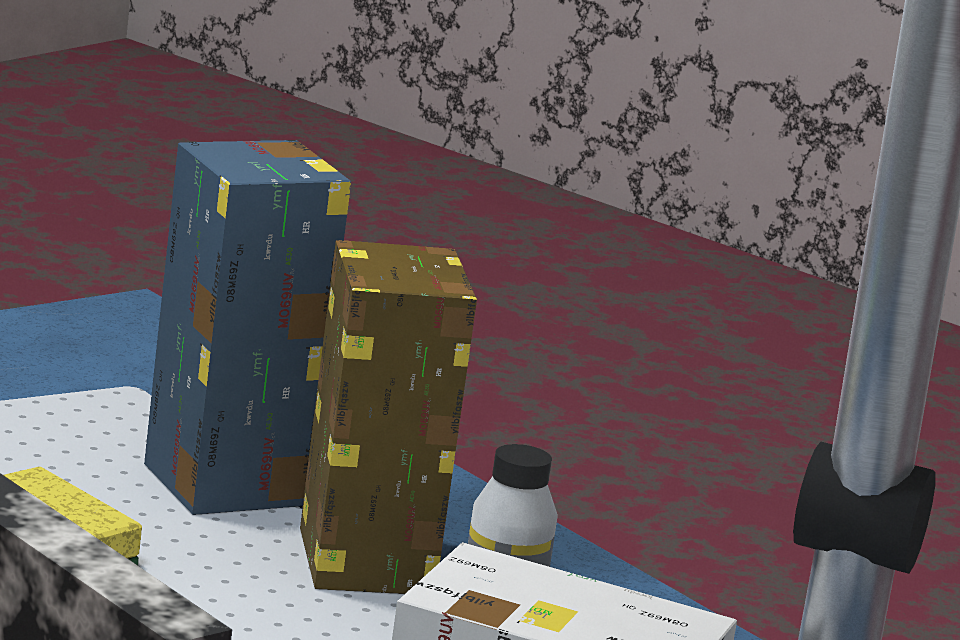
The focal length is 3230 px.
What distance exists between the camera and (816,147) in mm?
5138

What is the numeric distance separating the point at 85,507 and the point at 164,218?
10.804 feet

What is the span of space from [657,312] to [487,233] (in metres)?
0.382

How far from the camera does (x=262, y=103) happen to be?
568.9 centimetres

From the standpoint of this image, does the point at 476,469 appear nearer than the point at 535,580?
No

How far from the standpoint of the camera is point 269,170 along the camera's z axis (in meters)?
1.791

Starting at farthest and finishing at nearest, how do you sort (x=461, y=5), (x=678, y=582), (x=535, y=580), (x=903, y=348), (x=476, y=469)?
(x=461, y=5) → (x=476, y=469) → (x=678, y=582) → (x=535, y=580) → (x=903, y=348)

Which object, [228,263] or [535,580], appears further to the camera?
[228,263]

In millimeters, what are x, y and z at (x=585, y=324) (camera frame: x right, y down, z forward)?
(157, 7, 4821)

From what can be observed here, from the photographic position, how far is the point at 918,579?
13.391 ft

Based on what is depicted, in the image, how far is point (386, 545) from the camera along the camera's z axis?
1.751 metres

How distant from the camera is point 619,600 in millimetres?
1638

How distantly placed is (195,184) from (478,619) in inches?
13.45

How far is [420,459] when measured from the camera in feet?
5.697

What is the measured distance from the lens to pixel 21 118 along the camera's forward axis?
541.6 cm

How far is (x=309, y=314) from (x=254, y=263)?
4.9 centimetres

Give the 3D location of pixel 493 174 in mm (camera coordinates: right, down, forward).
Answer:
(23, -246, 5474)
